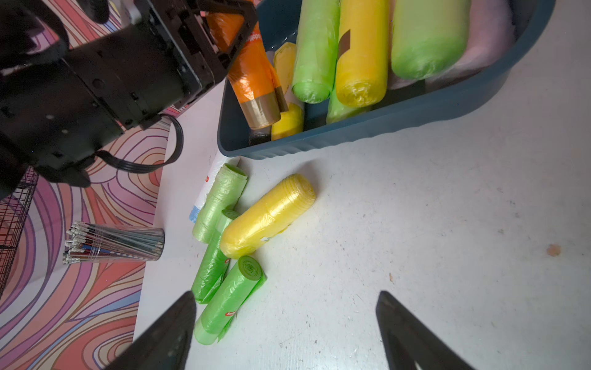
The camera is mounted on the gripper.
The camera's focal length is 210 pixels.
[request] farther from the fingertips — the pale green roll located at (432, 23) or the yellow roll located at (290, 198)?
a: the pale green roll b: the yellow roll
[reply] a
[request] In this wrist-camera shot, is the dark teal storage box located at (409, 108) to the right or the left of the yellow roll located at (290, 198)?
a: right b: left
[reply] a
[request] In screen terms, is the dark teal storage box located at (409, 108) up or down from the pale green roll located at (432, 23)?
a: down b: up
[reply] a
[request] Looking at the yellow roll located at (290, 198), would the dark teal storage box located at (409, 108) have to come closer to the camera or go farther from it to end up there?
a: farther b: closer
[reply] a
